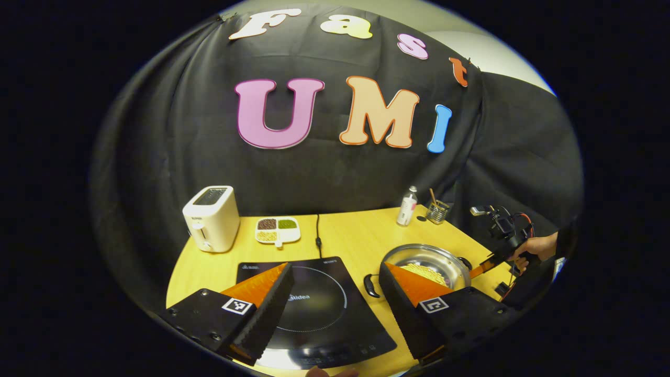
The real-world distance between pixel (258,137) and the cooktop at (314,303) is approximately 560mm.
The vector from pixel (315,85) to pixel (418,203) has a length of 820mm.
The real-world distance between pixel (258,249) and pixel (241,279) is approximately 165mm.
